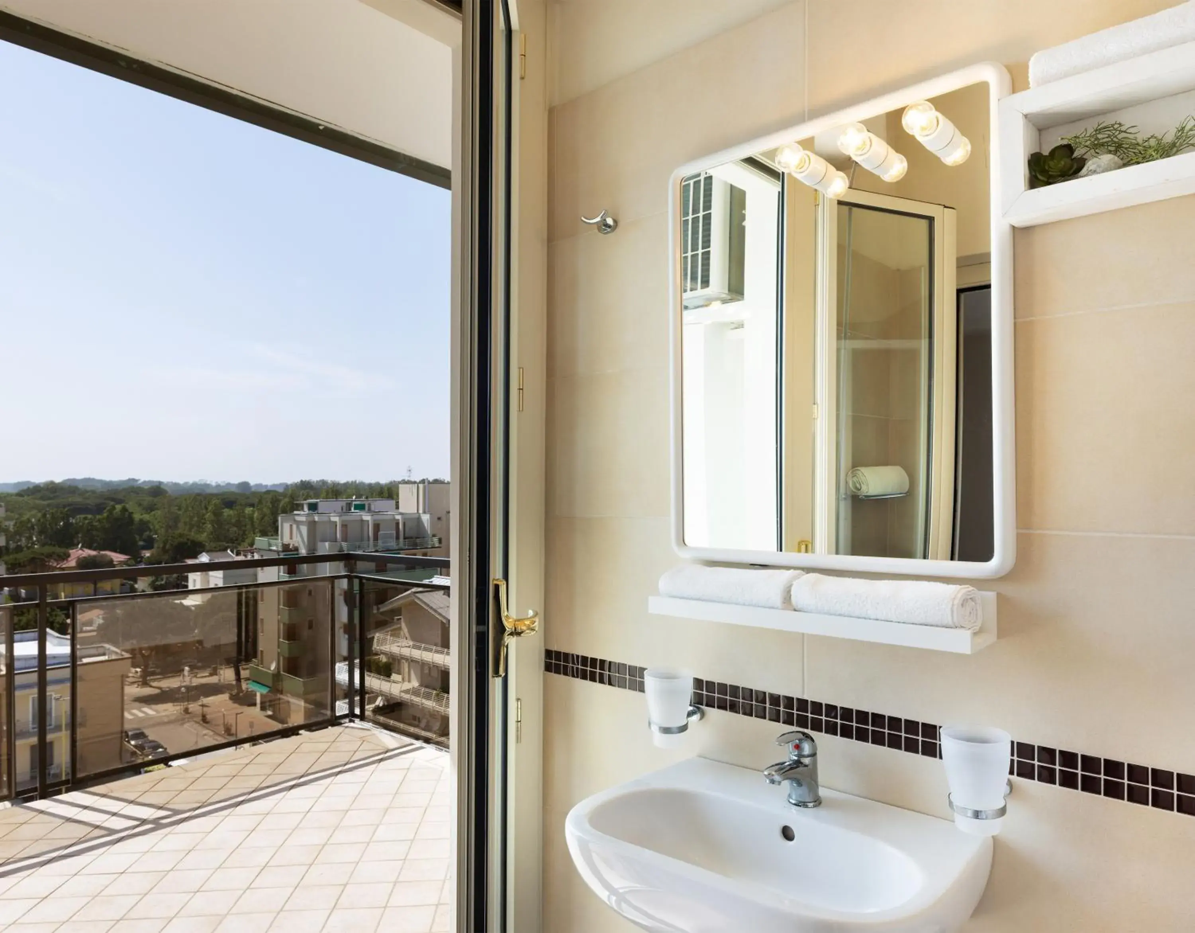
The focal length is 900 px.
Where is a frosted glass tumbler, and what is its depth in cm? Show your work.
Pixel: (976, 772)
Opposite edges: (973, 725), (982, 835)
Size in the image = √((982 - 973)² + (835 - 725)²) = 110 px
True size ≈ 12.8 cm
Distance from the camera = focal length · true size / size in the image = 900 · 12.8 / 110 = 104.7 cm
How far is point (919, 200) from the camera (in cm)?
121.0
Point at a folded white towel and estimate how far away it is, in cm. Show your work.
Pixel: (888, 600)
Opposite edges: (792, 593), (981, 609)
Size in the image = √((981 - 792)² + (609 - 593)²) = 190 px
True size ≈ 23.7 cm
Distance from the camera = focal length · true size / size in the image = 900 · 23.7 / 190 = 112.3 cm
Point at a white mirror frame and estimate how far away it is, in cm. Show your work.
Pixel: (998, 345)
Opposite edges: (858, 571), (898, 91)
Size in the image = √((898 - 858)² + (571 - 91)²) = 482 px
True size ≈ 60.3 cm
Distance from the camera = focal length · true size / size in the image = 900 · 60.3 / 482 = 112.6 cm
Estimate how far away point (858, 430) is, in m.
1.262
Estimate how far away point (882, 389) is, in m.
1.236
